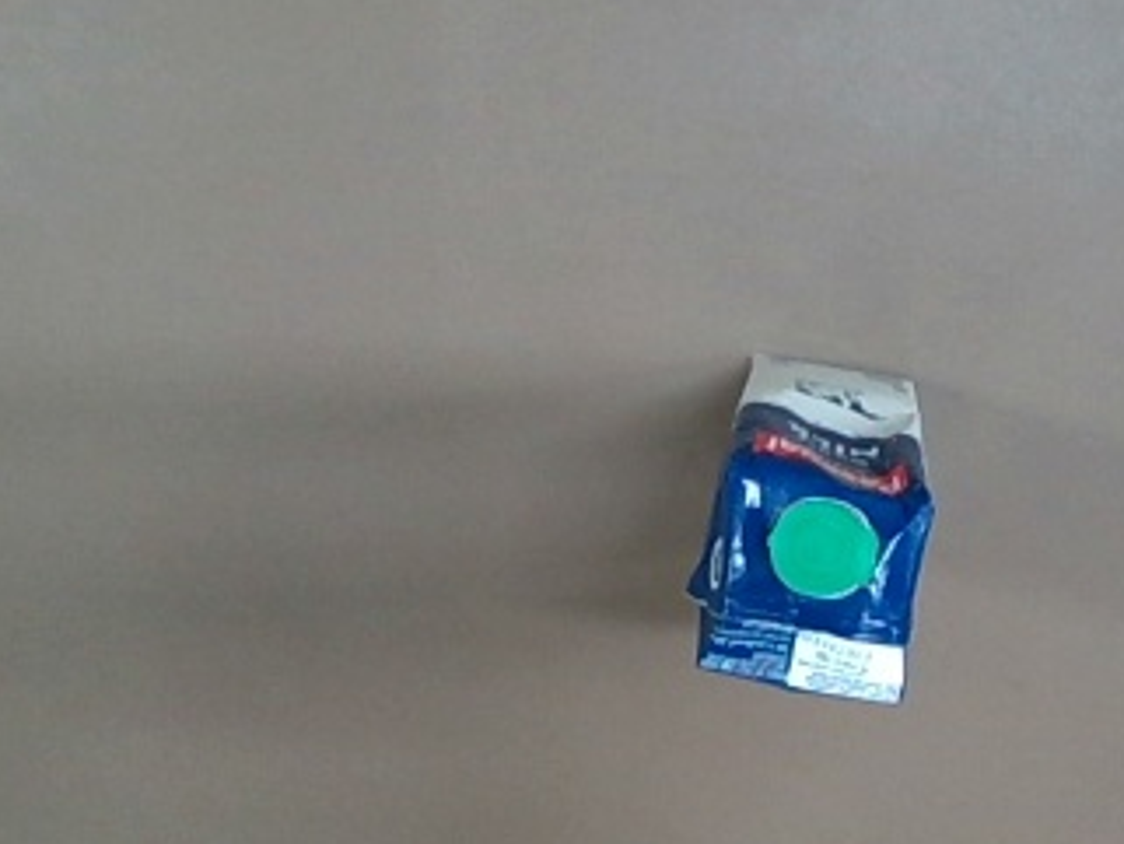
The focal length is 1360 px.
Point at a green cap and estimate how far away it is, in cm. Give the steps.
Position in the image: (821, 541)
Opposite edges: (768, 548), (877, 548)
Span in the image = 877 - 768 = 109 px
Actual span: about 3.5 cm
Distance = focal length * actual span / span in the image = 1360 * 3.5 / 109 = 43.7 cm
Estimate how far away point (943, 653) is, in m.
0.658
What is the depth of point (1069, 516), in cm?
64.2
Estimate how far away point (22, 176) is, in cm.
61.5
